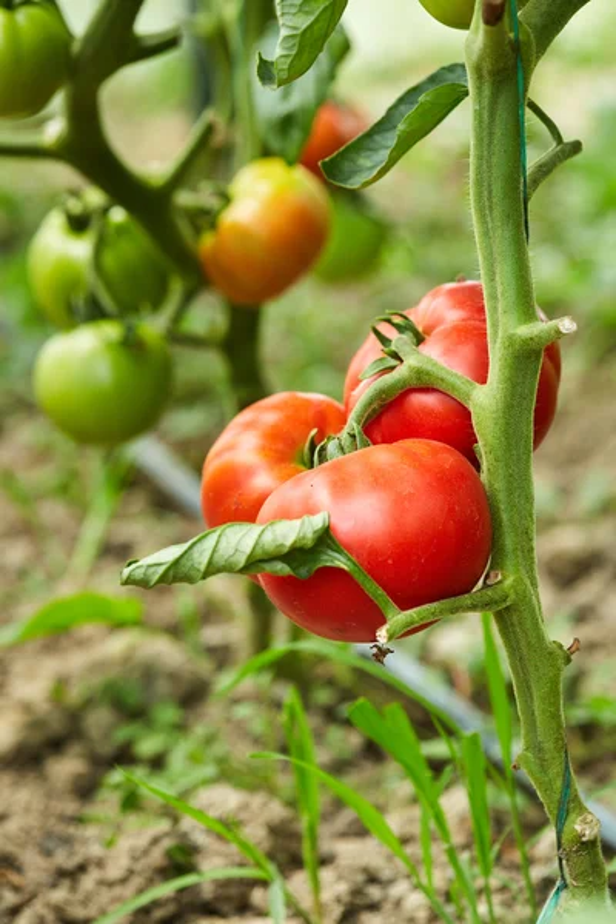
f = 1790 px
(1) Distance of the green stem near (x=516, y=444) relative to the blade of grass near (x=504, y=743)?
Solution: 17.8 centimeters.
(2) How far away does the tomato cluster sit from the point where this was shot?
Solution: 58.4 centimeters.
(3) Which is closer: the tomato near (x=384, y=535), the blade of grass near (x=504, y=743)?
Solution: The tomato.
